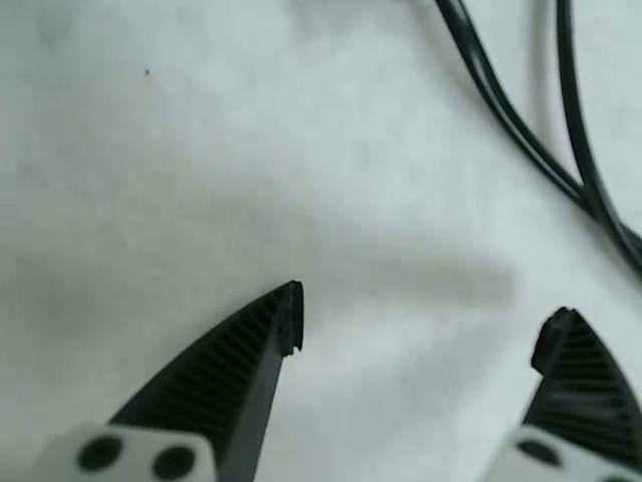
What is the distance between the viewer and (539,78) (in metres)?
0.121

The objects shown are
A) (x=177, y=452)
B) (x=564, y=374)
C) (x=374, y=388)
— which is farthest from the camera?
(x=374, y=388)

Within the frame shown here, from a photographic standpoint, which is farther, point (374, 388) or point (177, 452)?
point (374, 388)

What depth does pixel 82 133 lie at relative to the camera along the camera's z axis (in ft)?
0.382

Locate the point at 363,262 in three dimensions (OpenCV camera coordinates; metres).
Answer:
(0.010, 0.006, 0.129)

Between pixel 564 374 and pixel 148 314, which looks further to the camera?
pixel 148 314

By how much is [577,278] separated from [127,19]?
0.141 meters

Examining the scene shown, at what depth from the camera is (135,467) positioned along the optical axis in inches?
2.60

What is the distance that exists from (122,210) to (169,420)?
0.063 m

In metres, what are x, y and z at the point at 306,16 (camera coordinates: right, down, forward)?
(-0.006, -0.056, 0.114)

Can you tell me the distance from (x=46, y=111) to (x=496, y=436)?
160 millimetres

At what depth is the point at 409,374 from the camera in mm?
138

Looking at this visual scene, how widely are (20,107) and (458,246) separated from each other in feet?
0.398

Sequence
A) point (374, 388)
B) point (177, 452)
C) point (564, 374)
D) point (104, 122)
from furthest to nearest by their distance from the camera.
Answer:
point (374, 388) > point (104, 122) > point (564, 374) > point (177, 452)

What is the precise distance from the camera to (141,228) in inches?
4.84

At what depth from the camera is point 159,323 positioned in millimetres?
129

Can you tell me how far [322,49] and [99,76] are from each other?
56mm

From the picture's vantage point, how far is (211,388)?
8.9cm

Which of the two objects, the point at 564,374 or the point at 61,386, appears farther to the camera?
the point at 61,386

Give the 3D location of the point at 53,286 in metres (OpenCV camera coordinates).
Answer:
(-0.076, 0.012, 0.125)

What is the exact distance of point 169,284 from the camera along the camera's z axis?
0.127 metres

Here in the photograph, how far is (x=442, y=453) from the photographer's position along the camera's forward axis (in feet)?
0.477

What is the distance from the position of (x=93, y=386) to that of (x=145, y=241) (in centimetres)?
4.7
